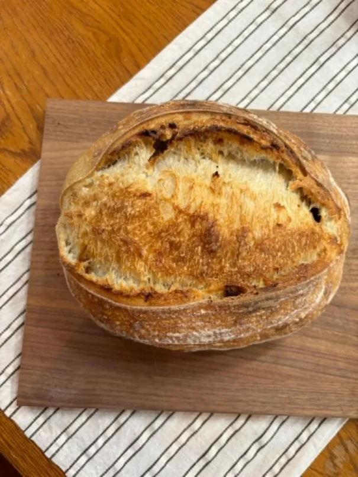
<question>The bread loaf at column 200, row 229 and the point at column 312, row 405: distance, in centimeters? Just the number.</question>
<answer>20.0</answer>
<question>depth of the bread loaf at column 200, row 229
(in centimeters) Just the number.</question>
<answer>64.0</answer>
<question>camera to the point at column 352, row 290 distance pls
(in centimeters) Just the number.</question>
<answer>72.6</answer>
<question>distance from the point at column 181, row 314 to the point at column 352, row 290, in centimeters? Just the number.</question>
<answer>17.9</answer>
